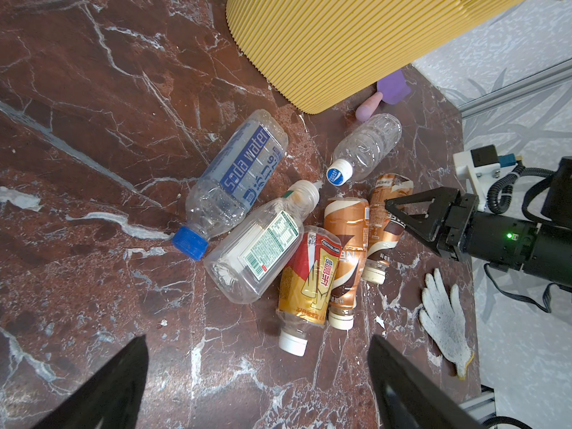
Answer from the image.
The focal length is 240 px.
Determine the left-right offset of the blue-labelled bottle @ (221, 197) from the fingertips. Reply in plain English.
Best guess: 3.1 centimeters left.

In this picture, how far from the camera is the blue cap @ (188, 242)? Reply in plain English.
Maybe 22.0 centimeters.

How far must the end effector move forward until its tips are level with the blue-labelled bottle @ (221, 197)? Reply in plain English.
14.8 centimeters in the pointing direction.

How far left or right of the fingertips is the blue cap @ (188, 242)? Reply in plain English.
Roughly 6.1 centimeters left for the blue cap @ (188, 242).

